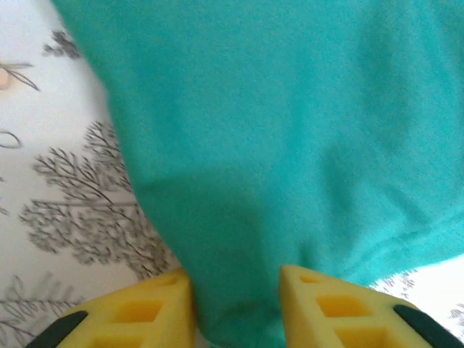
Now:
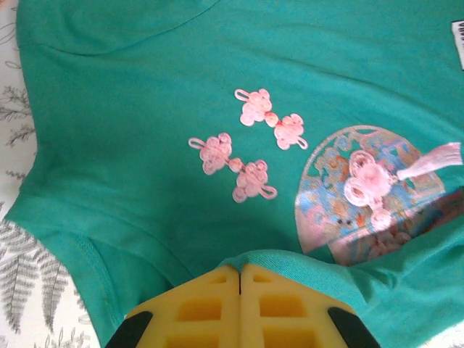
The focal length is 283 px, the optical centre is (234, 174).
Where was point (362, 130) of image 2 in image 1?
out of view
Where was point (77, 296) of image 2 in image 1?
out of view
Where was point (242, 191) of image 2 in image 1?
out of view
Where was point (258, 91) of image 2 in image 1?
out of view
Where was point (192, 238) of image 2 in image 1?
out of view
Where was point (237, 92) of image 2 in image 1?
out of view
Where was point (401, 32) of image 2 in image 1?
out of view
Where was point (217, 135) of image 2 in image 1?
out of view
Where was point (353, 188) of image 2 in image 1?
out of view
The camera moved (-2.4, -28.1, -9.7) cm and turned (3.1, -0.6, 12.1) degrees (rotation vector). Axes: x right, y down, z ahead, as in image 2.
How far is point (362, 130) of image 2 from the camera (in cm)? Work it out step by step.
Match in image 1: out of view, so can't triangulate
Depth by eye ≈ 23.8 cm
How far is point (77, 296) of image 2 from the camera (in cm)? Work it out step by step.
Match in image 1: out of view, so can't triangulate
Depth by eye ≈ 17.9 cm
